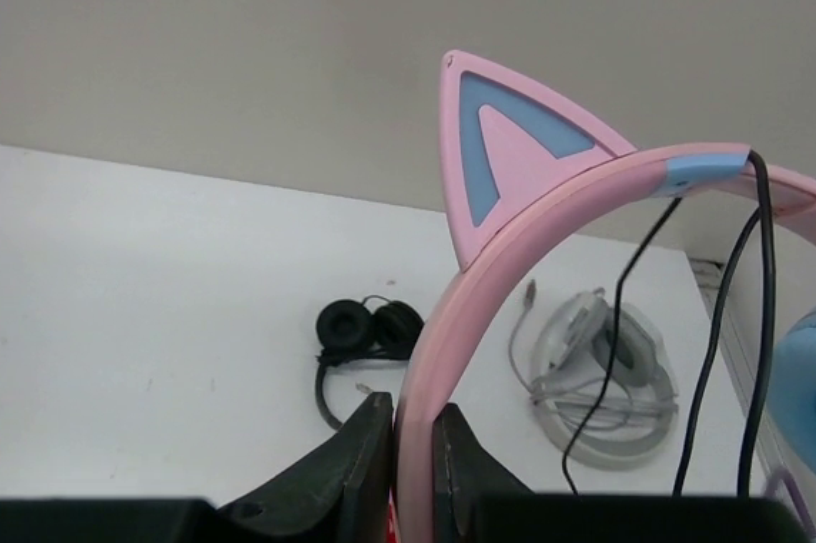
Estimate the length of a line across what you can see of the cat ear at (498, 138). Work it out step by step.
True span ≈ 4.1 cm
Endpoints: (444, 60), (540, 197)
Span in pixels = √((540 − 444)² + (197 − 60)²) = 167 px
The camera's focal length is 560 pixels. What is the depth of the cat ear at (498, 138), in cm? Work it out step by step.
Distance from the camera = focal length × true span ÷ span in pixels = 560 × 4.1 ÷ 167 = 13.7 cm
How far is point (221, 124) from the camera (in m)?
0.693
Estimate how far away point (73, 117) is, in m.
0.673
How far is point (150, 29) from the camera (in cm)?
58.7
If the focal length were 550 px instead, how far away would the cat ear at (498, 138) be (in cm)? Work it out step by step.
Distance from the camera = focal length × true span ÷ span in pixels = 550 × 4.1 ÷ 167 = 13.5 cm
